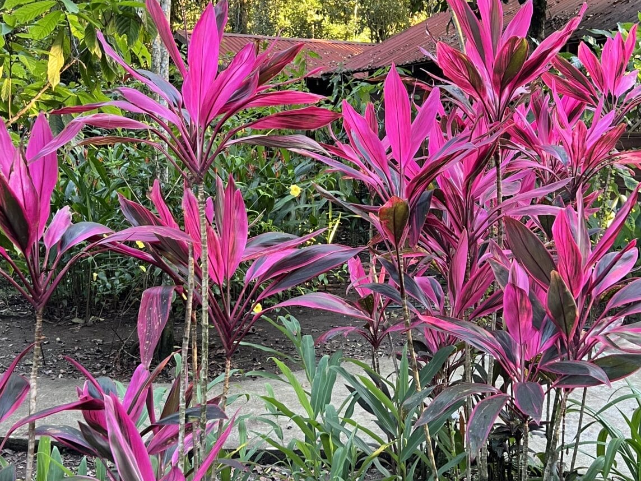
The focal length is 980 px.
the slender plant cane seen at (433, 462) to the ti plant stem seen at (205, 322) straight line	0.58 metres
